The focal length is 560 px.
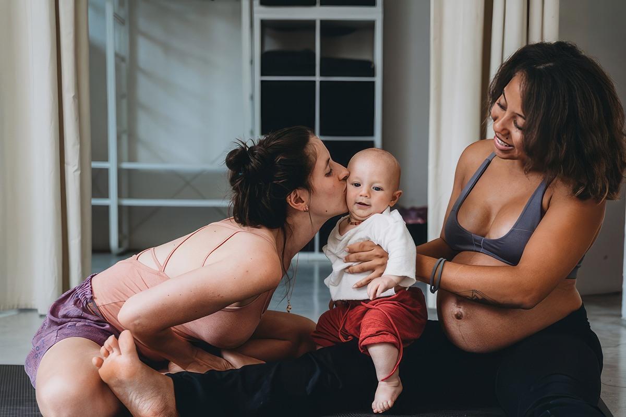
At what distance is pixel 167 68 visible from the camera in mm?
5051

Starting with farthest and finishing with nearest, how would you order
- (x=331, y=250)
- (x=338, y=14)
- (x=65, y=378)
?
(x=338, y=14), (x=331, y=250), (x=65, y=378)

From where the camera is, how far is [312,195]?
1628 millimetres

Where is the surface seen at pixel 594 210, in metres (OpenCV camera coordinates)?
(0.71, 0.00, 1.41)

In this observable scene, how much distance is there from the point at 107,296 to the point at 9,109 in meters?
1.77

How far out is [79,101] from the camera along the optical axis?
2828mm

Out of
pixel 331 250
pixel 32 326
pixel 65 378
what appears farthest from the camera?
pixel 32 326

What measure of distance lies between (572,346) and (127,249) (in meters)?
4.33

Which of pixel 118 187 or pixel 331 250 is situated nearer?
pixel 331 250

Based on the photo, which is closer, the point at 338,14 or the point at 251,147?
the point at 251,147

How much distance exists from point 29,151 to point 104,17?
8.23ft

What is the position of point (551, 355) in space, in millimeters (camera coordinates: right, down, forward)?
(599, 369, 1405)

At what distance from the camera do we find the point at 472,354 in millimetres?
1599

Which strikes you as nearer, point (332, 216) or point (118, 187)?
point (332, 216)

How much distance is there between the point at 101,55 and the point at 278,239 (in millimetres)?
4037

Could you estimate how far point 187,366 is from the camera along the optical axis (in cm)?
157

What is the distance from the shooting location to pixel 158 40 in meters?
5.01

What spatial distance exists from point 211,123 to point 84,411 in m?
4.00

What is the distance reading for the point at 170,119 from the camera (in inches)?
201

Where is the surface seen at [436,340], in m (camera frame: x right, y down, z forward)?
(0.37, 0.39, 1.67)

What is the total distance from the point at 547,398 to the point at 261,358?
0.88 m

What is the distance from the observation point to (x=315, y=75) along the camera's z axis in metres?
4.38

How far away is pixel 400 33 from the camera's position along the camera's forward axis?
15.6 feet
